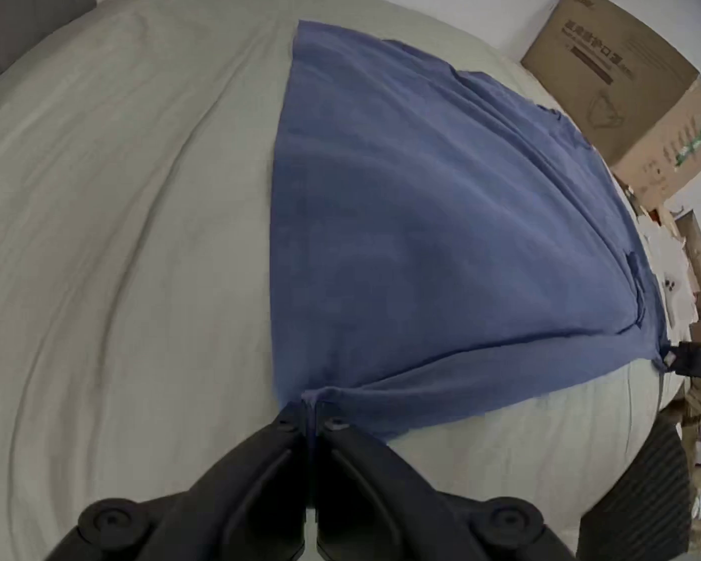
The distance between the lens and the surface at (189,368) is 10.3 cm.
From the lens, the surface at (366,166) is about 17.4 cm away.
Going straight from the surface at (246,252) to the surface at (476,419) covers 15.4 cm.
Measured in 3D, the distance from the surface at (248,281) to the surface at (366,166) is 10.5 cm.
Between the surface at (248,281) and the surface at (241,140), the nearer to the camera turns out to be the surface at (248,281).
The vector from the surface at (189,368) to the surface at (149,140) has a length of 15.1 cm.
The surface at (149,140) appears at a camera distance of 14.1 cm.
